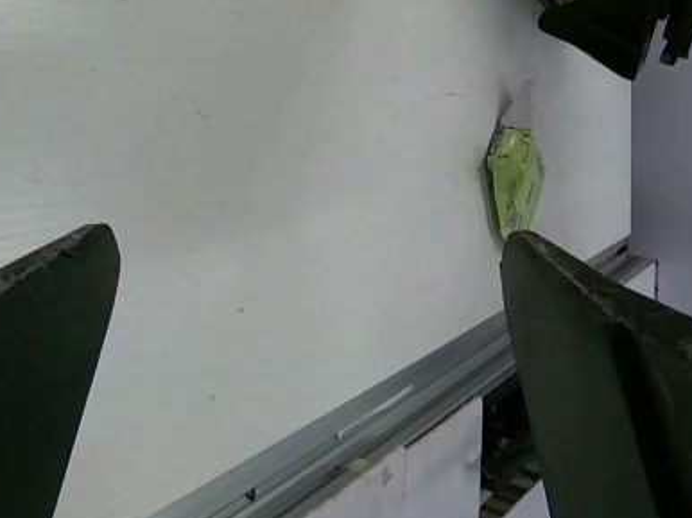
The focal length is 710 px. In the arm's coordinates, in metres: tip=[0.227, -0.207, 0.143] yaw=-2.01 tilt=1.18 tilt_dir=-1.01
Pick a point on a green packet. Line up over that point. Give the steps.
Green packet: at (513, 174)
Where the gripper would land: (11, 217)
Error right in the picture: about 0.341 m
Error up in the picture: about 0.012 m
Picture right, in the arm's axes = (cos(yaw), sin(yaw)) = (cos(-2.01), sin(-2.01)) = (-0.425, -0.905)
Picture up, in the arm's axes = (-sin(yaw), cos(yaw)) = (0.905, -0.425)
Move = error right * picture right + error up * picture up = 0.341 * (-0.425, -0.905) + 0.012 * (0.905, -0.425) = (-0.134, -0.314) m
Target = tip + move = (0.227, -0.207) + (-0.134, -0.314) = (0.093, -0.521) m
Distance to move = sqrt((-0.134)^2 + (-0.314)^2) = 0.341 m
Lined up before moving (within 0.02 m)? 0.341 >= 0.02, so no
